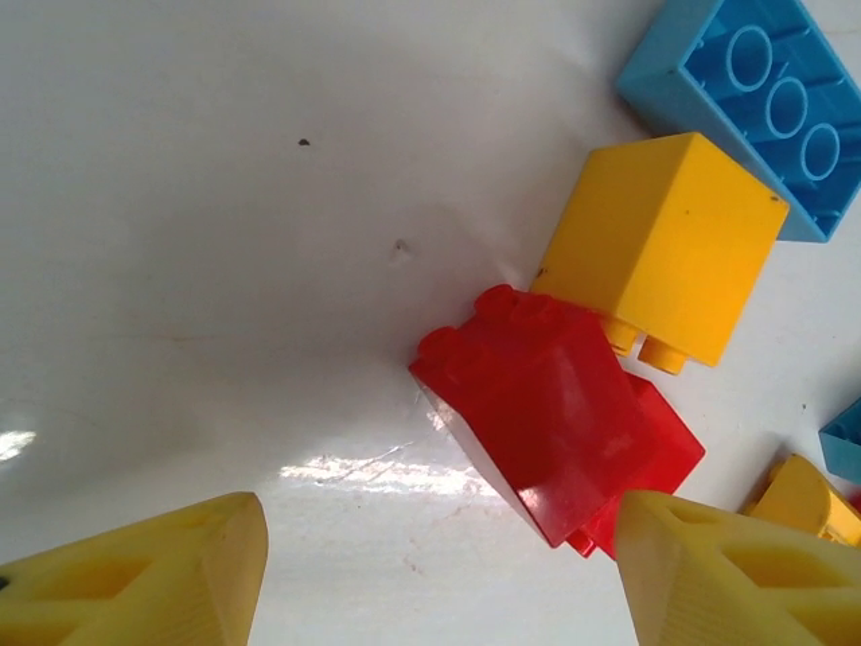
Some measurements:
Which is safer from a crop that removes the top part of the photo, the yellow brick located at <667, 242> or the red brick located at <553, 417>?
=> the red brick
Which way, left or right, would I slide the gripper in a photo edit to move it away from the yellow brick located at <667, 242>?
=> left
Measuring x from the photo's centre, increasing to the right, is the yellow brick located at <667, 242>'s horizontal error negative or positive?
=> positive
